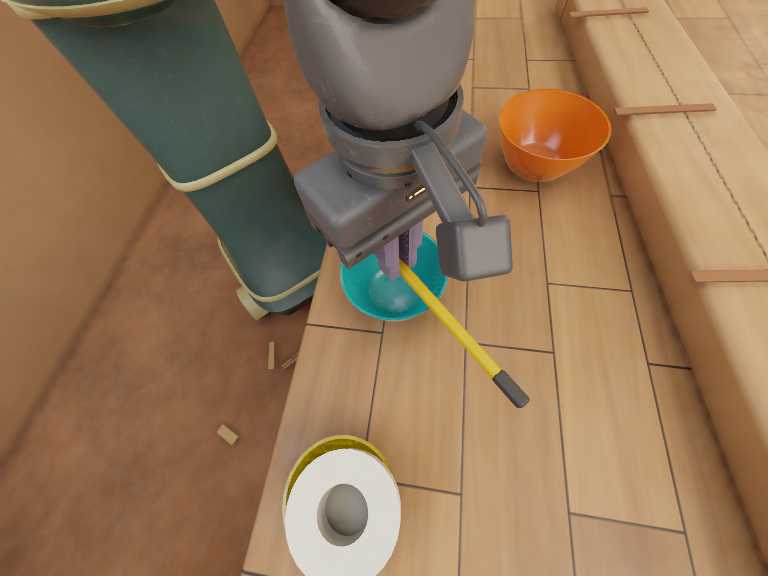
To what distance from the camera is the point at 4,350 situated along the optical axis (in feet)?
3.384

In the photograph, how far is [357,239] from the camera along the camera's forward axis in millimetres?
179

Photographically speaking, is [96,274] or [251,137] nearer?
[251,137]

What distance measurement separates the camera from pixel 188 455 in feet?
3.405

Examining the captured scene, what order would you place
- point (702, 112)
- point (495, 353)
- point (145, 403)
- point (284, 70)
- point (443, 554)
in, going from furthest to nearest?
point (284, 70) > point (145, 403) > point (702, 112) > point (495, 353) > point (443, 554)

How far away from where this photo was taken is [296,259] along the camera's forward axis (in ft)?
3.219

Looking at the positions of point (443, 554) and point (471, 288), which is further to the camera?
point (471, 288)

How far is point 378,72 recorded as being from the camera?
4.54 inches

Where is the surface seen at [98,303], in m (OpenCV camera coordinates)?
(-1.190, 0.065, 1.314)

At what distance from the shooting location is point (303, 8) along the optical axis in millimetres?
98

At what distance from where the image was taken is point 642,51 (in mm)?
460

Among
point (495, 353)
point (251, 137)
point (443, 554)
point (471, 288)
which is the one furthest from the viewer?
point (251, 137)

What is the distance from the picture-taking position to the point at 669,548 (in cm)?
25.4

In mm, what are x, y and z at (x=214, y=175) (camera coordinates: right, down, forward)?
(-397, -263, 737)

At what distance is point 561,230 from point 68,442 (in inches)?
62.55

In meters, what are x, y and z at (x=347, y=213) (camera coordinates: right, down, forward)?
(-0.019, -0.038, 0.161)

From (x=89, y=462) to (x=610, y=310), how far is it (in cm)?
151.8

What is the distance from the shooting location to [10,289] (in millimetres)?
1031

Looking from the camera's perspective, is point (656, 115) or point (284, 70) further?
point (284, 70)

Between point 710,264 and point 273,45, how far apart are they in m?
2.636

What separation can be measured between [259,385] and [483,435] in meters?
1.008

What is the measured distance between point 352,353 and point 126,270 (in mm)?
1515

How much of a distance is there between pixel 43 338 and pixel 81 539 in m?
0.683
